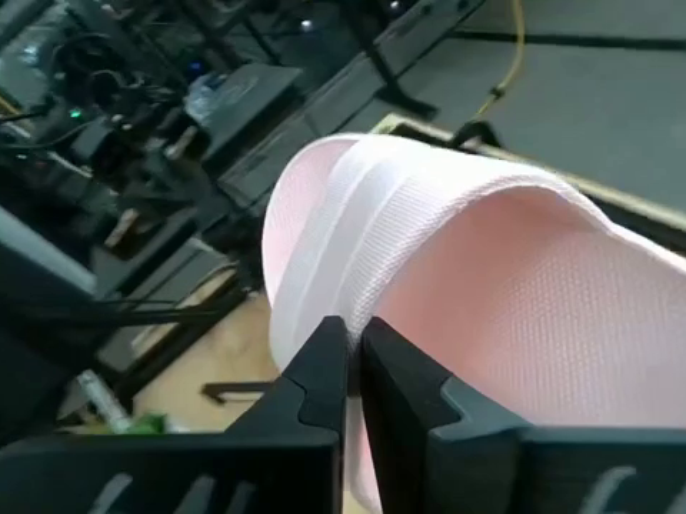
Prompt: Checking: how far is point (12, 192) from my camera right now, in metres?
Response: ~3.19 meters

Prompt: Nearer to camera: point (456, 356), or point (129, 381)?
Response: Point (456, 356)

Prompt: Measure point (27, 239) to point (126, 110), straight line. I need it in metres.
Response: ~3.34 meters

Prompt: When you look at this picture and think about how far things are from the camera, which would you say is nearer, point (658, 42) or point (126, 110)?
Response: Point (126, 110)

